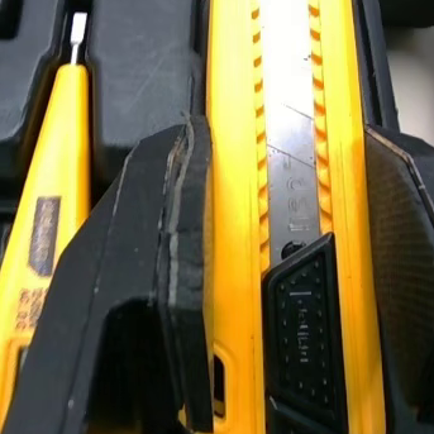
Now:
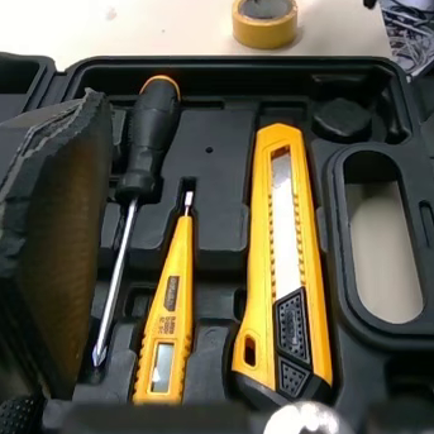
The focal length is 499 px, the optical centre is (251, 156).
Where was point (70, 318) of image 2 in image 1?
on the gripper
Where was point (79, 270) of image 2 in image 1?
on the gripper
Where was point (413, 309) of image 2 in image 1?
out of view
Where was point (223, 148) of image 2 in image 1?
out of view
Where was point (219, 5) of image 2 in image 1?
out of view
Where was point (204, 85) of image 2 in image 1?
out of view
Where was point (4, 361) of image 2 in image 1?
on the gripper
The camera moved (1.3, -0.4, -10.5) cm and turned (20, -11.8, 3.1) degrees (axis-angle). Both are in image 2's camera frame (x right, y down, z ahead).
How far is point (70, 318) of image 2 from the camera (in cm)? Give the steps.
Match in image 1: it moves with the camera, so can't triangulate
Depth ≈ 7.2 cm
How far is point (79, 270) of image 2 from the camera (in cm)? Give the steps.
Match in image 1: it moves with the camera, so can't triangulate
Depth ≈ 7.5 cm
